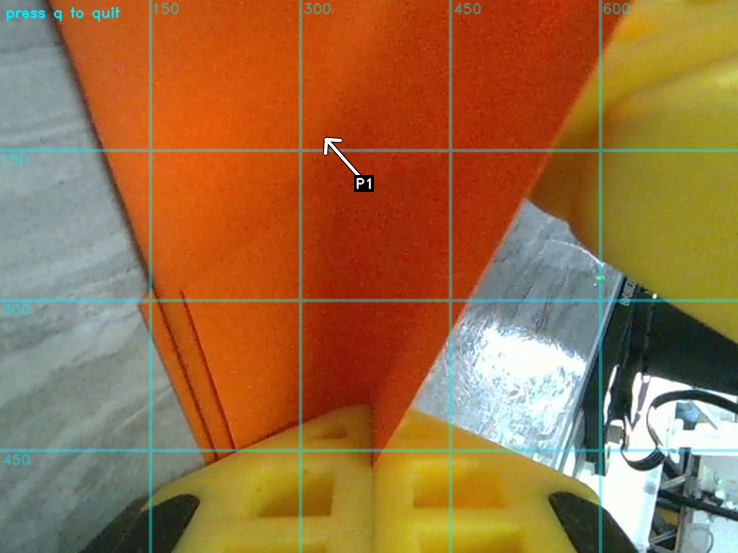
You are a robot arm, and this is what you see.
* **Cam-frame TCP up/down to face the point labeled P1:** up
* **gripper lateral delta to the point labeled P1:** left by 0.6 centimetres
